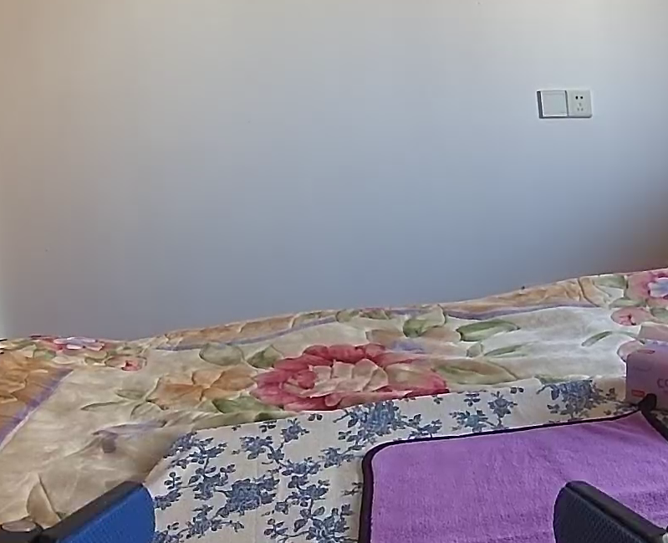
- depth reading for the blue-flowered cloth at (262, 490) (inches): 20.4
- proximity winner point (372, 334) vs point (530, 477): point (530, 477)
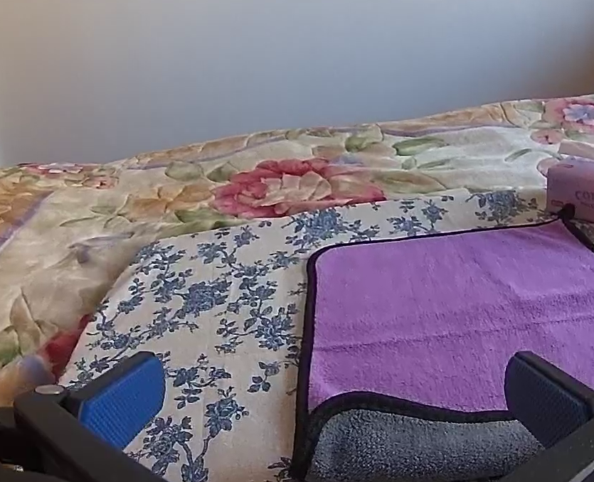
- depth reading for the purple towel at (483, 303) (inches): 16.3
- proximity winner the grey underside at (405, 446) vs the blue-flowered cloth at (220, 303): grey underside
